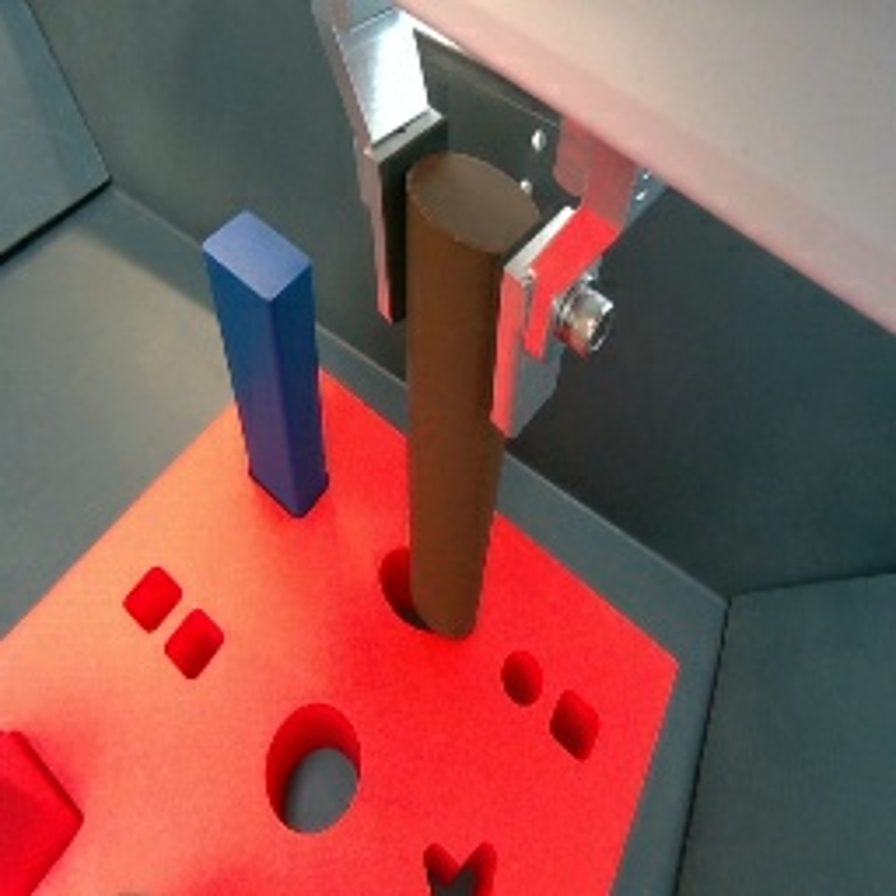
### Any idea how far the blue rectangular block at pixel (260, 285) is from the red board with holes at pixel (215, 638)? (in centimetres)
12.7 centimetres

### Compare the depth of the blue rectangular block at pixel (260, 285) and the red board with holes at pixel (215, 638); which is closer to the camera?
The blue rectangular block

